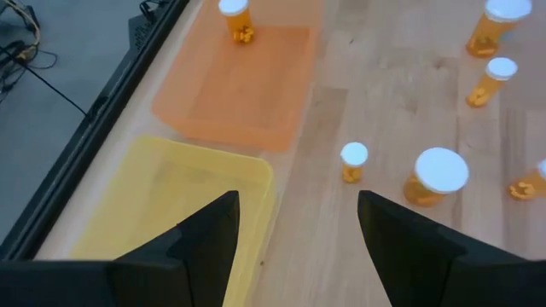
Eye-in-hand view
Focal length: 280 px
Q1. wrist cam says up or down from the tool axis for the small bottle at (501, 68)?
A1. Move the hand up.

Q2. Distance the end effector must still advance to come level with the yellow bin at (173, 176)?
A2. 9.8 in ahead.

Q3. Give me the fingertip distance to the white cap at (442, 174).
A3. I estimate 8.1 in.

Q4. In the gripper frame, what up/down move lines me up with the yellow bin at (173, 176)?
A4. Move 3.9 in down.

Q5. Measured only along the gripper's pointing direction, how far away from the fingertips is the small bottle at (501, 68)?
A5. 8.6 in.

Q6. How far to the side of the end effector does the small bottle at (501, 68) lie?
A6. It's 9.3 in to the right.

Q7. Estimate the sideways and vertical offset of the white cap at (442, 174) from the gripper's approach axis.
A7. The gripper should go 5.7 in to the right and 1.9 in down.

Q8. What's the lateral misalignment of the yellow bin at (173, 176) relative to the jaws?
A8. Something like 5.9 in to the left.

